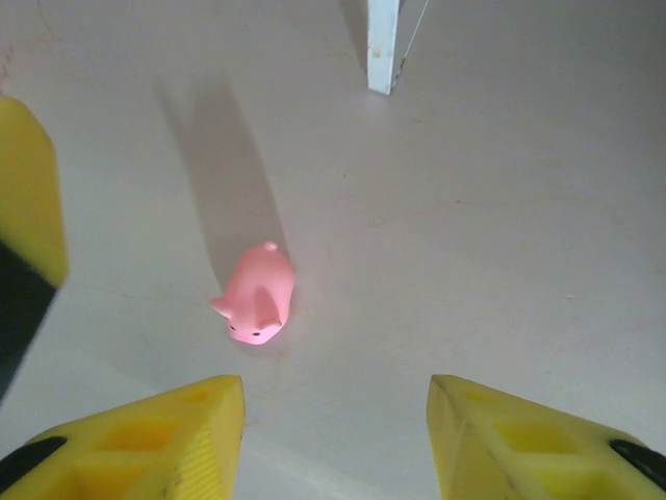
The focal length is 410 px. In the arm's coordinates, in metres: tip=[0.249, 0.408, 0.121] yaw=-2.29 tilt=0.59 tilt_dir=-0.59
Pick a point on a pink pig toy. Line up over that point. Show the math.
Pink pig toy: at (255, 301)
Spot straight below the gripper: (353, 345)
Gap right in the picture ≈ -0.042 m
Gap up in the picture ≈ 0.020 m
Picture right, in the arm's axes = (cos(yaw), sin(yaw)) = (cos(-2.29), sin(-2.29)) = (-0.659, -0.752)
Picture up, in the arm's axes = (-sin(yaw), cos(yaw)) = (0.752, -0.659)
Move = gap right × picture right + gap up × picture up = -0.042 × (-0.659, -0.752) + 0.020 × (0.752, -0.659) = (0.043, 0.018) m
Target = tip + move = (0.249, 0.408) + (0.043, 0.018) = (0.292, 0.426) m
Distance to move = √(0.043² + 0.018²) = 0.047 m
Lined up to begin with (within 0.02 m)? 0.047 ≥ 0.02, so no
